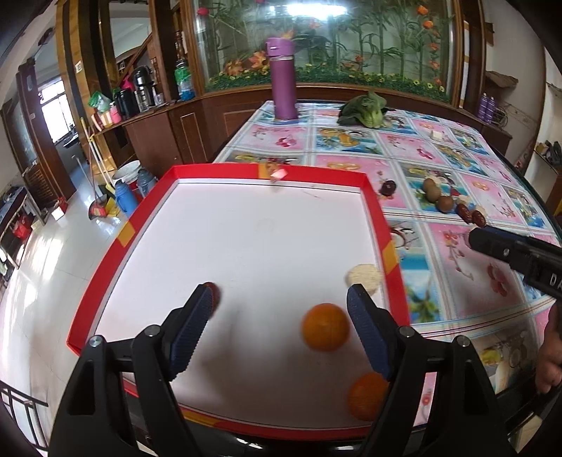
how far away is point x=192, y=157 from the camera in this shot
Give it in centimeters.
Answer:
140.4 cm
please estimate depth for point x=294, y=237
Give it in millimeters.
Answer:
208 mm
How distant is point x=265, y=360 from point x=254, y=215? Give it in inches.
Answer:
5.9 in
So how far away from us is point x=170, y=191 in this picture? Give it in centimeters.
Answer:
26.3 cm
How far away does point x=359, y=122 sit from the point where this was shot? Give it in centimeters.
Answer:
45.0 cm
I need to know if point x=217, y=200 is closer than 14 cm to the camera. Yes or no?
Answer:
No
